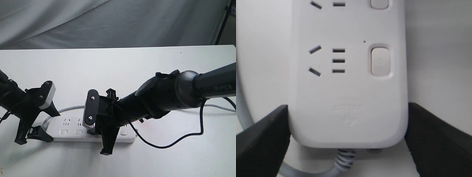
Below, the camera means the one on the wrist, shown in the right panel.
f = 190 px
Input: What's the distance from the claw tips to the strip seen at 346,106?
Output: About 17 mm from the strip seen at 346,106.
